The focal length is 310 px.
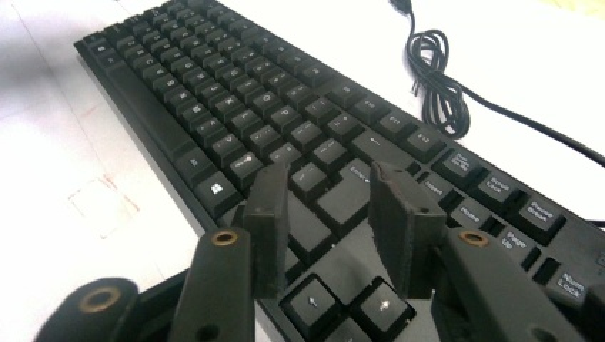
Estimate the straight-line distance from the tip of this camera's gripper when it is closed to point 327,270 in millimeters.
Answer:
39

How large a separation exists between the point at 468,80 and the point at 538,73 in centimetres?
5.5

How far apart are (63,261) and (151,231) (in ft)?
0.15

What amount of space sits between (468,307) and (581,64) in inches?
11.08

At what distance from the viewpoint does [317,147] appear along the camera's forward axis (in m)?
0.17

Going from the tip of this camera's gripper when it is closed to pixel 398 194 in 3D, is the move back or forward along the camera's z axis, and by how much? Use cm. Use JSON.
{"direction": "back", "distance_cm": 3.3}

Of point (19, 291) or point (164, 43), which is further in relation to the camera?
point (164, 43)

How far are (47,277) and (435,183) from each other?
19.5 centimetres

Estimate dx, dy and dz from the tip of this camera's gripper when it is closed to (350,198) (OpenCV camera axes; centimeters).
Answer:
(1.4, 0.7, 3.3)

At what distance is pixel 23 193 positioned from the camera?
0.610ft

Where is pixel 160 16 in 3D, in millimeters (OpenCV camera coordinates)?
(-126, -138, 274)

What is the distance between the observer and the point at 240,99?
0.659ft

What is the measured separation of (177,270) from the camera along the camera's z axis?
15.1cm

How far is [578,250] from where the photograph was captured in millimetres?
126

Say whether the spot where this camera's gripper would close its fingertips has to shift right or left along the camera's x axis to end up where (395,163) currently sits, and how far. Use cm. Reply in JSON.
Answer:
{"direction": "right", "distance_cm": 3.8}

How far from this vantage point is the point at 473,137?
194mm

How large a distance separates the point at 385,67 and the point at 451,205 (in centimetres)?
14.2

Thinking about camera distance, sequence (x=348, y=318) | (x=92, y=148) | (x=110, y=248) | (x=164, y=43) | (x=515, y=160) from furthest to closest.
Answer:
1. (x=164, y=43)
2. (x=92, y=148)
3. (x=515, y=160)
4. (x=110, y=248)
5. (x=348, y=318)

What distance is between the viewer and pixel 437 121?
0.645ft

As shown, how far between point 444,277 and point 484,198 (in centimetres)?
9.1

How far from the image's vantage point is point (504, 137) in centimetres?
19.3

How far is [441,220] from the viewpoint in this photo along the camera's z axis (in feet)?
0.23

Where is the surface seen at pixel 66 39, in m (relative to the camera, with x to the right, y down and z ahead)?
(-0.228, -0.127, 0.297)

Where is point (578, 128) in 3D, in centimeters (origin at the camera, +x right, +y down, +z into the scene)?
(17.7, -2.7, 19.7)

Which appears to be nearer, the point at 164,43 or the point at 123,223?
the point at 123,223

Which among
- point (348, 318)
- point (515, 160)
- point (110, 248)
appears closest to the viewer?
point (348, 318)

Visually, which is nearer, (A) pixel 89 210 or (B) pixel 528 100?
(A) pixel 89 210
